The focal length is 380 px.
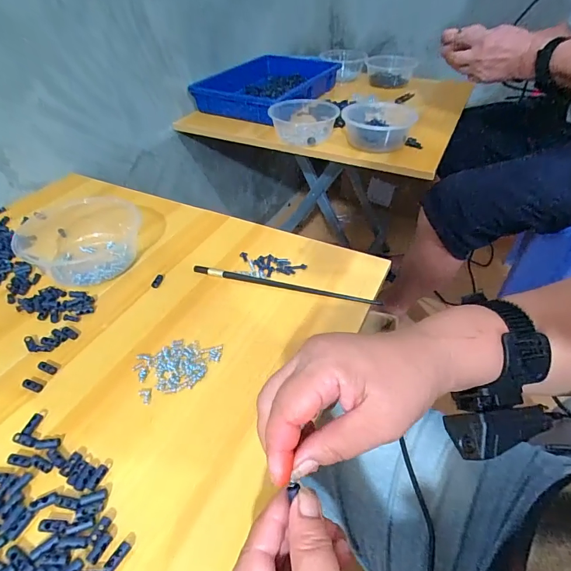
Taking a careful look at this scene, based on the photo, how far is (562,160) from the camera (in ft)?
2.074

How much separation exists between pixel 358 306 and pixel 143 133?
624 millimetres

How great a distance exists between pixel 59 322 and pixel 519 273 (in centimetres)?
77.7

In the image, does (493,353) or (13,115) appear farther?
(13,115)

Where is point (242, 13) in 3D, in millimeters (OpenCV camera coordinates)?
(-116, -723, 1015)

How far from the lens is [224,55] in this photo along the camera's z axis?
1178mm

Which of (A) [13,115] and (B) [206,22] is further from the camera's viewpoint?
(B) [206,22]

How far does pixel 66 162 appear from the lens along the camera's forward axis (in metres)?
0.673

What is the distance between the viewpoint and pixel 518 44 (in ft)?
2.027

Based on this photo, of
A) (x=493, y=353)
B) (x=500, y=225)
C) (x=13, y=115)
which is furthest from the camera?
(x=500, y=225)

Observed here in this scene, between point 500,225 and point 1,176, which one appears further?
point 500,225

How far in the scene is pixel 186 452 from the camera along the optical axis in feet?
1.028

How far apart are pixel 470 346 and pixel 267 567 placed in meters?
0.165

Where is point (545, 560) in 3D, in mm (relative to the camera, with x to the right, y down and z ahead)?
(140, 148, 206)

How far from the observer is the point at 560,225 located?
66.6 centimetres

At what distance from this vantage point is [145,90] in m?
0.778

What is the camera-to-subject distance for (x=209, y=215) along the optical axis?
0.577 meters

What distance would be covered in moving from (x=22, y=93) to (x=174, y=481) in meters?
0.572

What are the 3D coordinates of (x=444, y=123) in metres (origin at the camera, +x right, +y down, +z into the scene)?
(0.334, -0.341, 0.803)

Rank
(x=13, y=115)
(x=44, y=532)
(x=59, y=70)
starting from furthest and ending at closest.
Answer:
(x=59, y=70)
(x=13, y=115)
(x=44, y=532)

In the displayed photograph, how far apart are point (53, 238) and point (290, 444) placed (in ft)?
1.594

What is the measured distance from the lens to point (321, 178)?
973 mm

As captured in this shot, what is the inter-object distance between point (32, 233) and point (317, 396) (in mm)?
523
